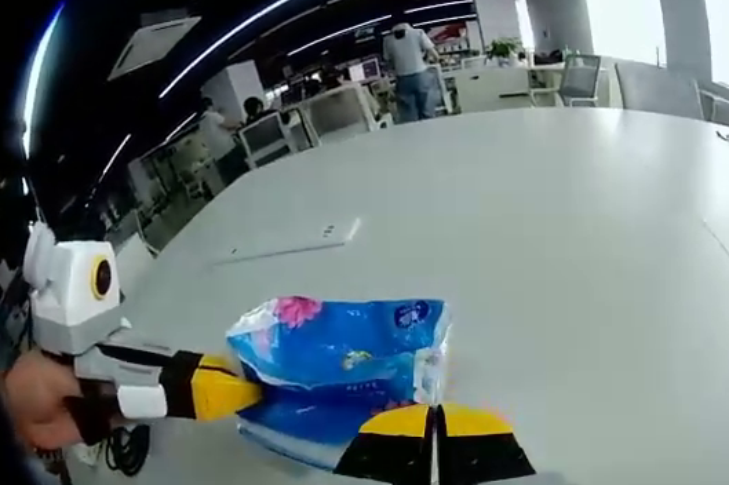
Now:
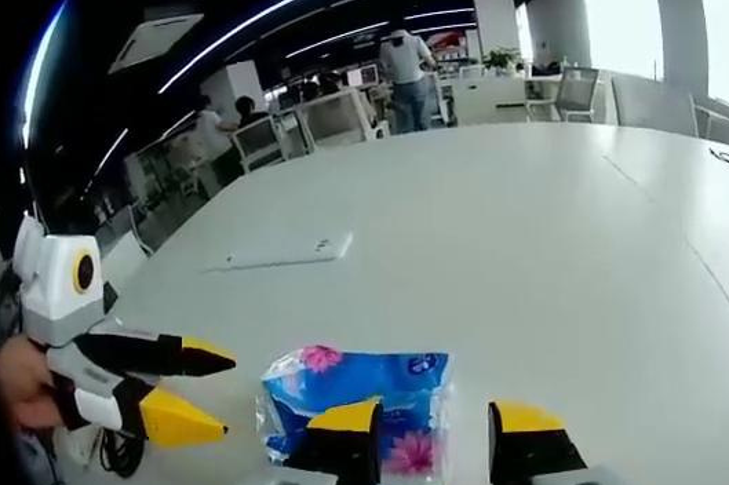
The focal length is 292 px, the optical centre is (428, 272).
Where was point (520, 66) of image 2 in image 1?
[522, 55]
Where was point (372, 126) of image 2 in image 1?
[376, 118]
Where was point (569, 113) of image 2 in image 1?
[573, 100]
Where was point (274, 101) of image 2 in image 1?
[276, 99]
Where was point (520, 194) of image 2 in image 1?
[526, 176]
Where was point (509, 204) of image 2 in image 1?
[516, 186]
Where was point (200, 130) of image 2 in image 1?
[203, 131]
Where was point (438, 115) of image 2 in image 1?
[442, 106]
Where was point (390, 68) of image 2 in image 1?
[392, 61]
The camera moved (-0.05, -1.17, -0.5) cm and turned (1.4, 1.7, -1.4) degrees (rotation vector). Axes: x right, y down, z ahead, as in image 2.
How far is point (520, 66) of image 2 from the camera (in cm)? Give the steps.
In image 1: (522, 55)
Lens distortion: too large to triangulate
Depth by eye: about 231.9 cm
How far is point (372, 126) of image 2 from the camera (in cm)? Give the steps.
In image 1: (376, 118)
Lens distortion: too large to triangulate
Depth by eye: about 181.0 cm
